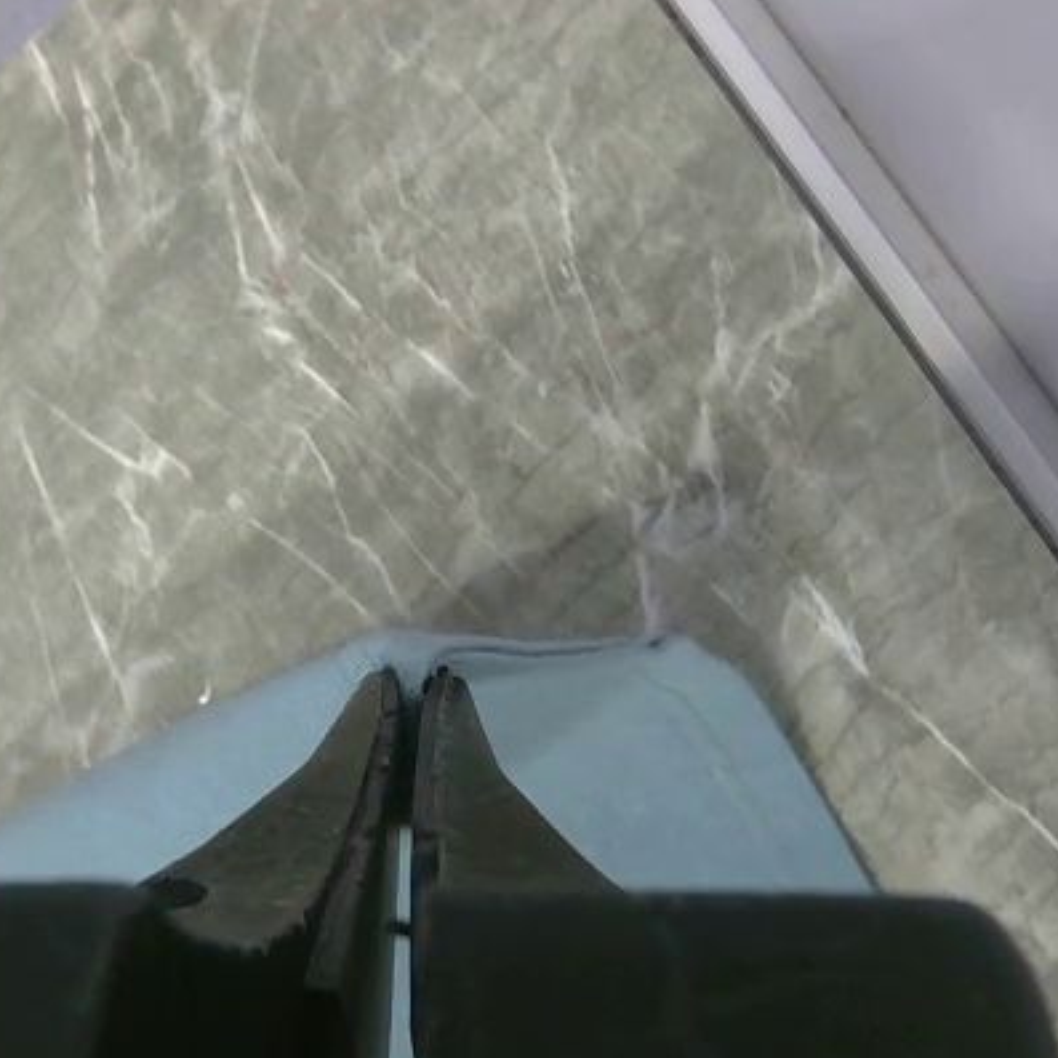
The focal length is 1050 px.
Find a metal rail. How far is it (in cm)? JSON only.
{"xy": [966, 361], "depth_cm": 28.5}
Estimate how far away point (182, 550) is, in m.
0.338
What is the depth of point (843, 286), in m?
0.291
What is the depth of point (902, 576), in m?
0.290
